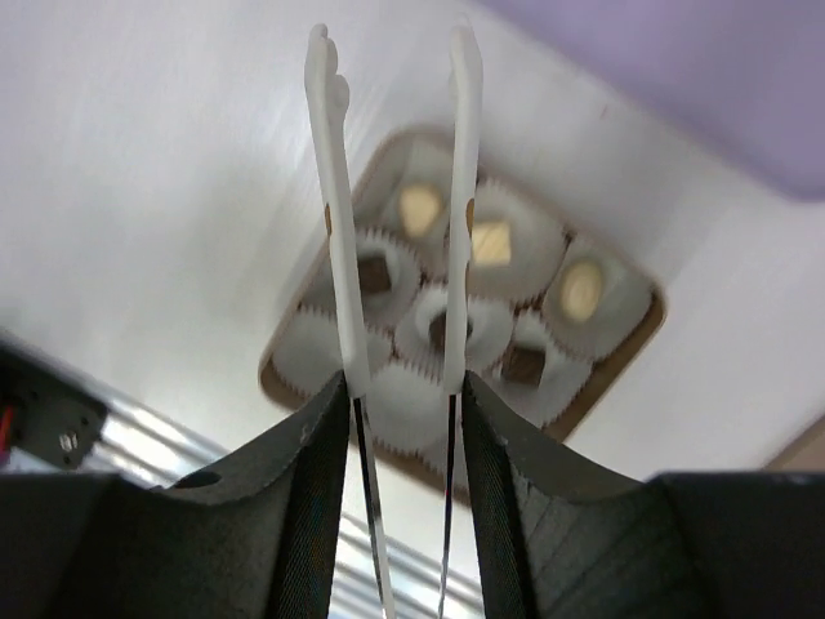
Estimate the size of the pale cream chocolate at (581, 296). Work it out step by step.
Real size ≈ 3.9 cm
Edge pixels: (581, 261), (581, 321)
Apparent size = 321 − 261 = 60 px
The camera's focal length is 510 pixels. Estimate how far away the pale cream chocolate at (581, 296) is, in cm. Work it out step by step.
Distance = focal length × real size / apparent size = 510 × 3.9 / 60 = 33.1 cm
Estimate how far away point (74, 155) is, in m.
0.320
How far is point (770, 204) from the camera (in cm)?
30.8
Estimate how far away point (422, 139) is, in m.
0.287
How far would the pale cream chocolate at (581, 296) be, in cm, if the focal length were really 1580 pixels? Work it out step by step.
Distance = focal length × real size / apparent size = 1580 × 3.9 / 60 = 102.7 cm
